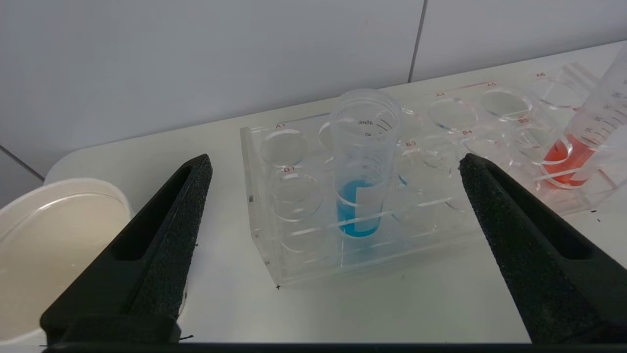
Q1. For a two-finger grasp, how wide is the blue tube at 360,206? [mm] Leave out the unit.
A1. 30

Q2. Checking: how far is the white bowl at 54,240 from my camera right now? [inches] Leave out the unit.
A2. 7

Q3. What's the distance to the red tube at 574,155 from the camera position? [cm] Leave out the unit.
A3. 19

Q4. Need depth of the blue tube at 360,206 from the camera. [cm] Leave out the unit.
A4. 17

